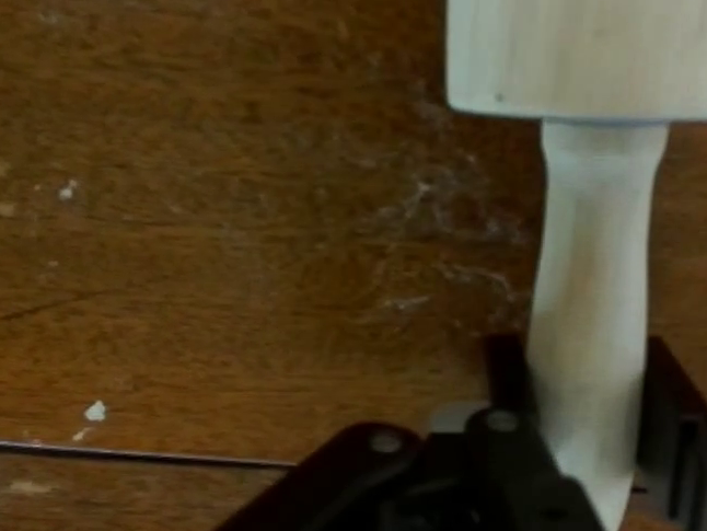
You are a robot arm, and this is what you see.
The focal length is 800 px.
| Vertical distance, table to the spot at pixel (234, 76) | 0.0 cm |
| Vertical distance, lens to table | 17.1 cm |
